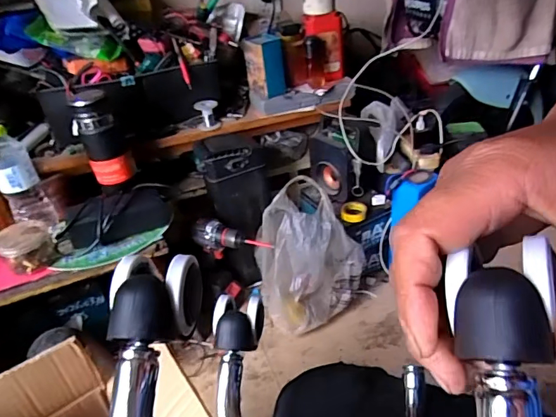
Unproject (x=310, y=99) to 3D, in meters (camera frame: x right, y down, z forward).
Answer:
(0.082, -0.258, 1.100)

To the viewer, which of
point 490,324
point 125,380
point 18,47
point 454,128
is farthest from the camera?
point 454,128

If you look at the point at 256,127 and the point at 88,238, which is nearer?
the point at 88,238

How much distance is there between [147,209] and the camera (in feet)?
2.936

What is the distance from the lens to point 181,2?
125.3 cm

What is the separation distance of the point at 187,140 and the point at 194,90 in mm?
111

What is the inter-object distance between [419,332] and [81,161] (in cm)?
95.6

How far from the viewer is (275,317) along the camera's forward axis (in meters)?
1.007

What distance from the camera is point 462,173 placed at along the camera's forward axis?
0.616 feet

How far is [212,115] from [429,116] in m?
0.516

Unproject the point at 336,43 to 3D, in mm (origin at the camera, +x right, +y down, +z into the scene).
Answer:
(144, -393, 1106)

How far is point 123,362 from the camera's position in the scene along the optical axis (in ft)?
0.784

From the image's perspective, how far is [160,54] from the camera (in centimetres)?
101.1

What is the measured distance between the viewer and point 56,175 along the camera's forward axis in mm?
987

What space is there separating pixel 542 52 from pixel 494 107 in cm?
18.0

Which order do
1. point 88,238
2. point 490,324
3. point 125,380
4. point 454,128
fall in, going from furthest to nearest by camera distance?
1. point 454,128
2. point 88,238
3. point 125,380
4. point 490,324

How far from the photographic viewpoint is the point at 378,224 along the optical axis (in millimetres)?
1070

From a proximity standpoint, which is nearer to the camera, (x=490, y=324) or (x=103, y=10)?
(x=490, y=324)

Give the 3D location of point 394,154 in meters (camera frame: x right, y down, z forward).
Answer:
(0.285, -0.129, 1.097)

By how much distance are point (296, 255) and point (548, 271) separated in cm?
81.9

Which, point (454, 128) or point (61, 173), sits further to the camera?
point (454, 128)

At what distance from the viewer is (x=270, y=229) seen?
981 millimetres

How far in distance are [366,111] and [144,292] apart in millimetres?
950
